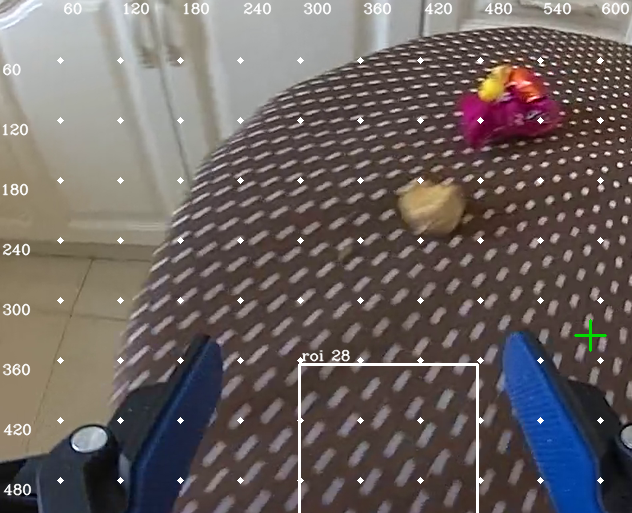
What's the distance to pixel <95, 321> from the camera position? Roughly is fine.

1043mm

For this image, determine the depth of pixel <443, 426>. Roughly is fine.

159mm

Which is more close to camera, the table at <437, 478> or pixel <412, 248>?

the table at <437, 478>

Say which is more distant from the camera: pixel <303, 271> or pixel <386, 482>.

pixel <303, 271>

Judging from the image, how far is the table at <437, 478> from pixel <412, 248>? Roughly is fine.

102mm

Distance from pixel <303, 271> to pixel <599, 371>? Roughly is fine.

128mm

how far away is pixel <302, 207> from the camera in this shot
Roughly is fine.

231mm

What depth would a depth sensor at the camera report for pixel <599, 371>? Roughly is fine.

165mm

